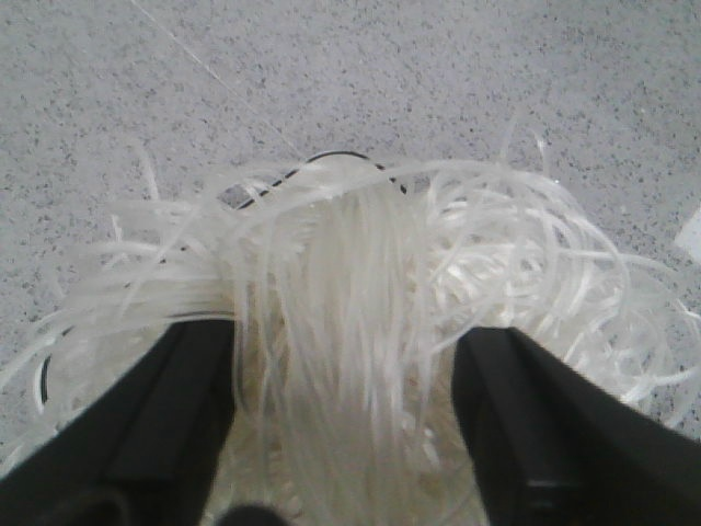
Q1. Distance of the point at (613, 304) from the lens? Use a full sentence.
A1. The depth of the point at (613, 304) is 17 centimeters.

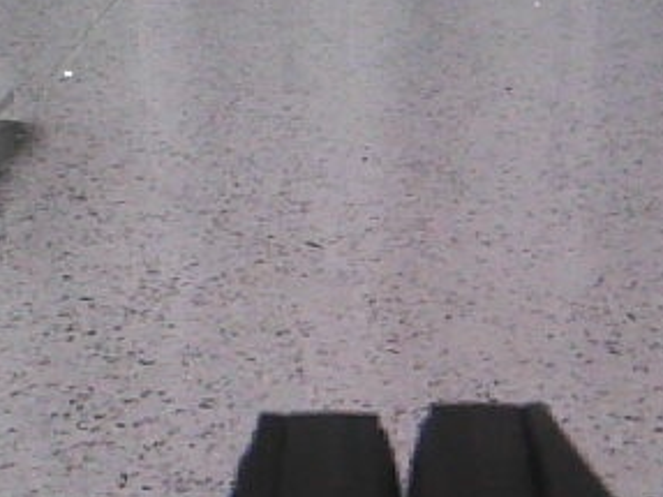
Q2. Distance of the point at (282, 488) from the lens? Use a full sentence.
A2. The depth of the point at (282, 488) is 10 centimeters.

